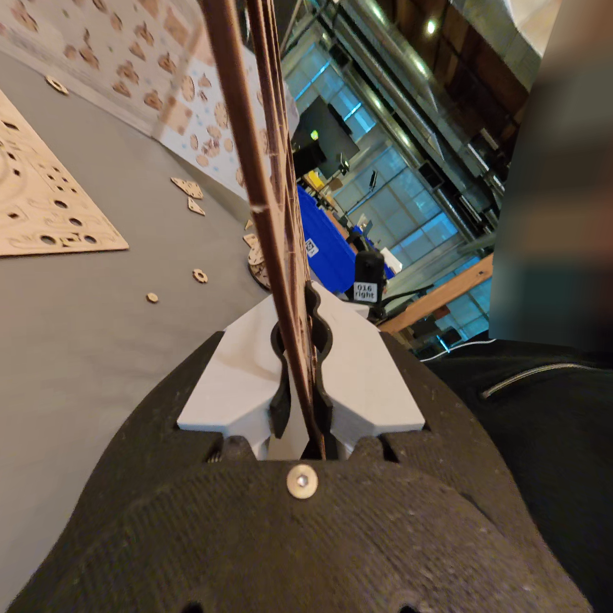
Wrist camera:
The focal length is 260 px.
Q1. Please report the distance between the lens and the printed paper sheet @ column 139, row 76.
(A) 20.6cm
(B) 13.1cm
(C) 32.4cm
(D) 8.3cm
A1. (C) 32.4cm

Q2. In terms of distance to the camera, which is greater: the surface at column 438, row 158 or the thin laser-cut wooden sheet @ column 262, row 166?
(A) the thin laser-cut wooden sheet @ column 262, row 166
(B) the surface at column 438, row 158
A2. (B) the surface at column 438, row 158

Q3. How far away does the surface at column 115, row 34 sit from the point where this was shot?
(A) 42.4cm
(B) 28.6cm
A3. (B) 28.6cm

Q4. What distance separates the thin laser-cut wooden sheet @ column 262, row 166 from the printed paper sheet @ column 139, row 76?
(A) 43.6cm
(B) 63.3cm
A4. (A) 43.6cm

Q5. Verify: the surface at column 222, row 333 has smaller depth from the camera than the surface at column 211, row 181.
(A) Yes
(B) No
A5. (A) Yes

